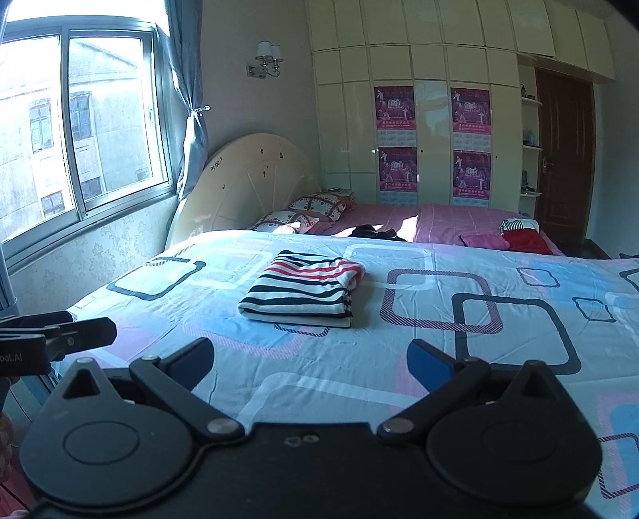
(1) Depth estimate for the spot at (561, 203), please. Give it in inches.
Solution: 99.1in, roughly.
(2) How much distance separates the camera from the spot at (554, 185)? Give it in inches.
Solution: About 97.6in.
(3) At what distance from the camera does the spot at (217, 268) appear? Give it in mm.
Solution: About 843mm.
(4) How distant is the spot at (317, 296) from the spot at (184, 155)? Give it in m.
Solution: Best guess: 1.230m.
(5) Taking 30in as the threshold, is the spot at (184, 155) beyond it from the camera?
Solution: Yes
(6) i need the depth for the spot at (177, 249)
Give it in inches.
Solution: It's about 40.4in away.
